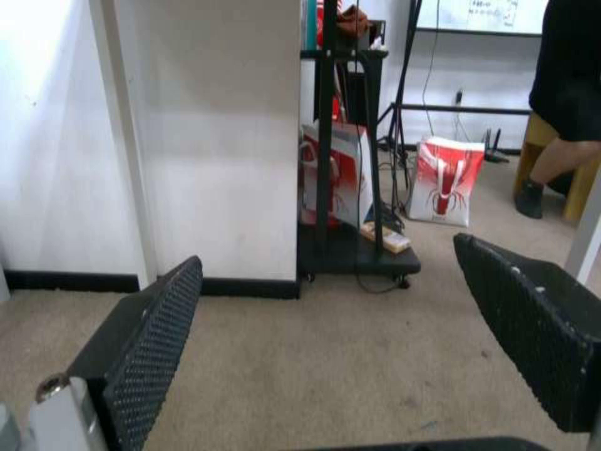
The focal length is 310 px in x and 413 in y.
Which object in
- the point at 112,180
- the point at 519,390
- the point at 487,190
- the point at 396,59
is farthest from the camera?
the point at 396,59

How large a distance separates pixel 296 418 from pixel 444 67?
9.291 ft

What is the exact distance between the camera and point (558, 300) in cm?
7.4

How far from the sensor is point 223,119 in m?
0.813

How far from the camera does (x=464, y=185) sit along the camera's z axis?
1.434 meters

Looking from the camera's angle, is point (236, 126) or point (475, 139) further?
point (475, 139)

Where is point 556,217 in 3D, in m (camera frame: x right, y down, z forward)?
(1.398, -0.054, 1.683)

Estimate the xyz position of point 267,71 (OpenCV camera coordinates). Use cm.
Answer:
(-9.2, -30.5, 78.0)

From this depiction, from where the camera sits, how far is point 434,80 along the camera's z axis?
9.121 ft

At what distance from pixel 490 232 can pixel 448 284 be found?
0.572 metres

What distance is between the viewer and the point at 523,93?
9.230ft

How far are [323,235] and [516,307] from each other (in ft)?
3.144

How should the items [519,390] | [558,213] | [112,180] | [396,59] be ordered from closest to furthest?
[519,390], [112,180], [558,213], [396,59]

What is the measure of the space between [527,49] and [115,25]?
3.245 m

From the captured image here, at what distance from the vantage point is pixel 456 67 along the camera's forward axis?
9.010 feet

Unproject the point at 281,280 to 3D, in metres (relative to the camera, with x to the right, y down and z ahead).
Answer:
(-0.069, 0.120, 0.958)

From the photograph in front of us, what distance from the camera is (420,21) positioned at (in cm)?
237.1

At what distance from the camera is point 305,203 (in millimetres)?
1161

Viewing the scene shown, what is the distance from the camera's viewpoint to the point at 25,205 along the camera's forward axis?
34.74 inches

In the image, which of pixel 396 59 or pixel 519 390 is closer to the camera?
pixel 519 390

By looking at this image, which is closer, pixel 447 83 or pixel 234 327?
pixel 234 327

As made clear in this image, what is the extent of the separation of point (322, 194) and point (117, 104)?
59.4cm

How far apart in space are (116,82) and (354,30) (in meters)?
0.641
